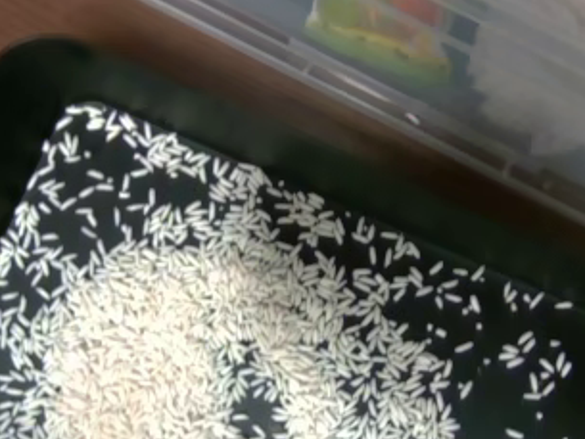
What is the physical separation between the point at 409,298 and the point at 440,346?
21mm

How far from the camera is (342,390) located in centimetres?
22.4

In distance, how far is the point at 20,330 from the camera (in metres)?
0.23

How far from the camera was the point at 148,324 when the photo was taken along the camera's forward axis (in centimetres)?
22.8

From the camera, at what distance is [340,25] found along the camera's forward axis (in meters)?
0.23

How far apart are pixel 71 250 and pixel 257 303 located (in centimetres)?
7.2

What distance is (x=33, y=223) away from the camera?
9.16 inches

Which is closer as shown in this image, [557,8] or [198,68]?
[557,8]

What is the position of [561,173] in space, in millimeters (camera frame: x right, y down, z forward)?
(99, -17, 231)

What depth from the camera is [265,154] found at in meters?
0.23

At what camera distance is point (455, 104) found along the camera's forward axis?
0.23 metres

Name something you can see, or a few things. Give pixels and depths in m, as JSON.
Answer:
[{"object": "yellow-green wrapper", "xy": [392, 0], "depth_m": 0.227}]

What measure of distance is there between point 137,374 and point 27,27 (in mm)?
141

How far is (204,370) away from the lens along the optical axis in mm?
225

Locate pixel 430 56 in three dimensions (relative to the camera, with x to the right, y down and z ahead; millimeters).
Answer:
(49, -58, 224)

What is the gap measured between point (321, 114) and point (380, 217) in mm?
45
